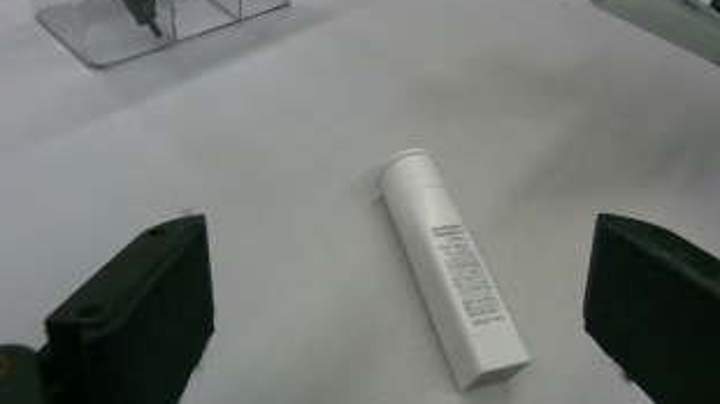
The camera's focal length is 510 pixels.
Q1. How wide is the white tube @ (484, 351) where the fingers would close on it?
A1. 2.3 cm

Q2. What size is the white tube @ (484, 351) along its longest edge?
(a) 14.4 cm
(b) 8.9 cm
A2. (b) 8.9 cm

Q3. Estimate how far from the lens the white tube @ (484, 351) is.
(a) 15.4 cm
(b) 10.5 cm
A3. (a) 15.4 cm

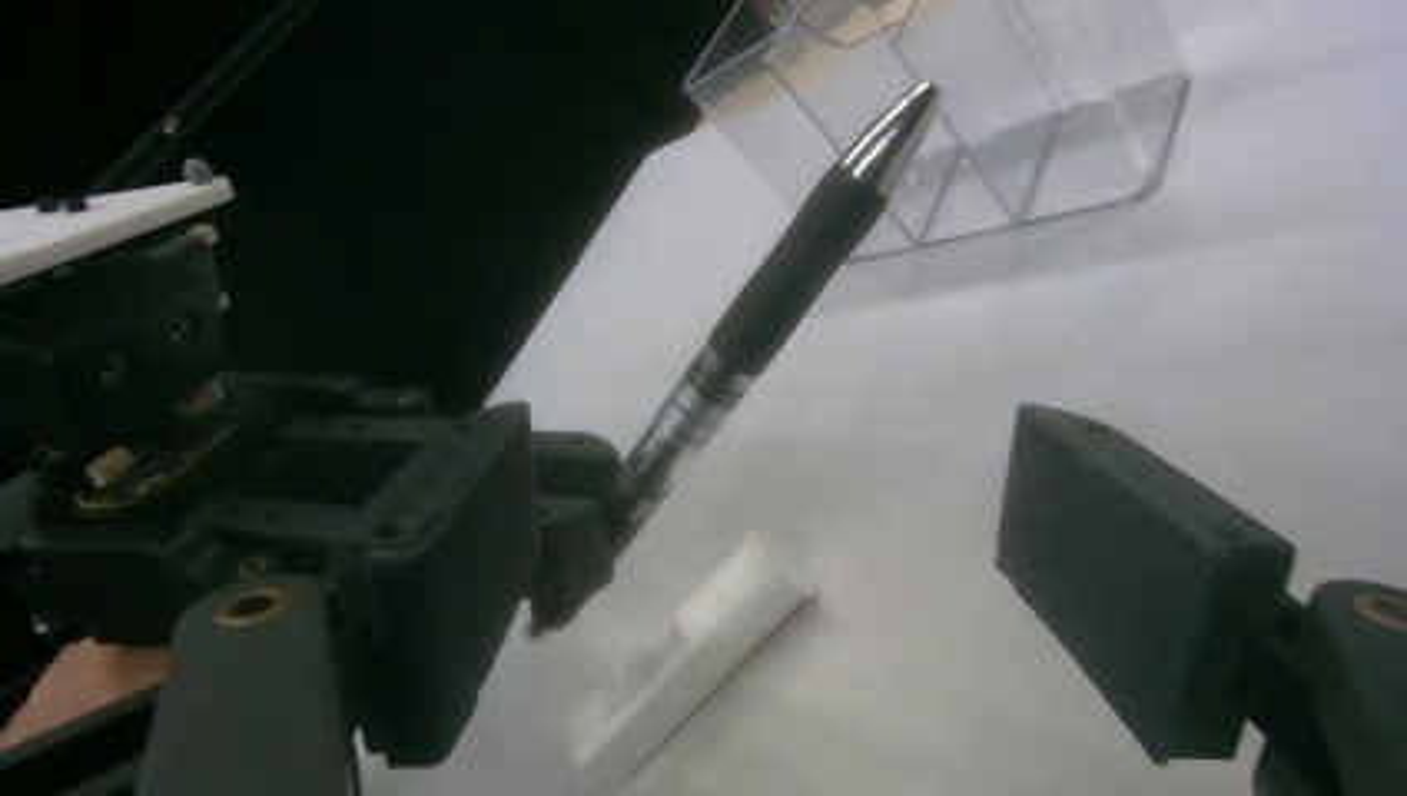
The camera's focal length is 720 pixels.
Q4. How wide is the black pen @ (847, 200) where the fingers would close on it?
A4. 1.1 cm

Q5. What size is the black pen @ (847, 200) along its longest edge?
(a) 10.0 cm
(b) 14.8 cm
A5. (a) 10.0 cm

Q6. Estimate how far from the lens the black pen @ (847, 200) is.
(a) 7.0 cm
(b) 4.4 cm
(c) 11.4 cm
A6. (c) 11.4 cm

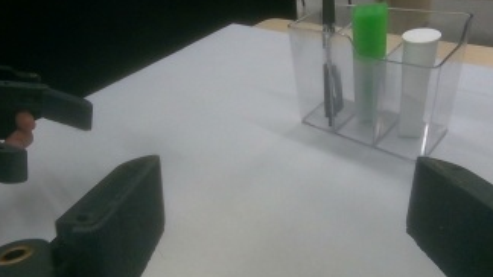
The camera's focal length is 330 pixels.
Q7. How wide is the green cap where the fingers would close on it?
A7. 2.2 cm

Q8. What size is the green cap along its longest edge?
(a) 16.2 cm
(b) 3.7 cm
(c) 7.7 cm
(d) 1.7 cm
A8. (b) 3.7 cm

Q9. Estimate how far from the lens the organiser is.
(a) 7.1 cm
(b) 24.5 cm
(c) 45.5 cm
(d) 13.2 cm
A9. (b) 24.5 cm

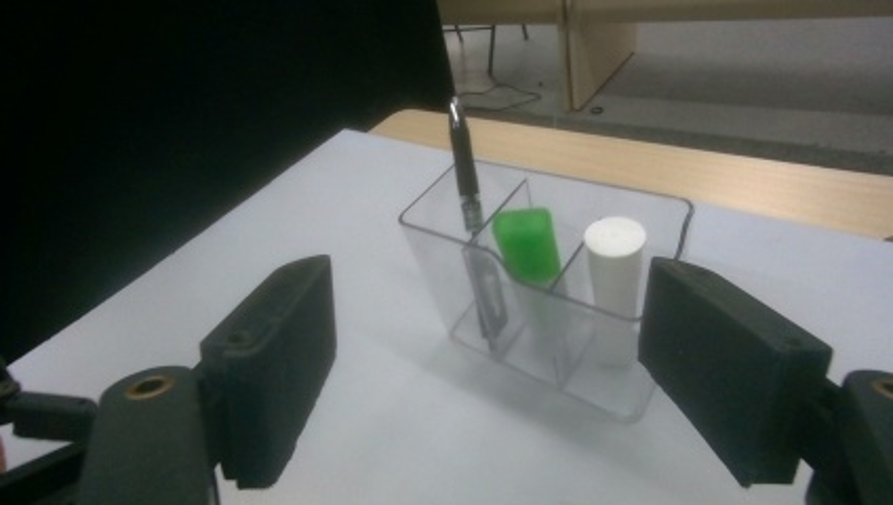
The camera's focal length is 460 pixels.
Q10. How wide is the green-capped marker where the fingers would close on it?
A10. 2.3 cm

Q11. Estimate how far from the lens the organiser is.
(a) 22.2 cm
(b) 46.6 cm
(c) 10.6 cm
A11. (a) 22.2 cm

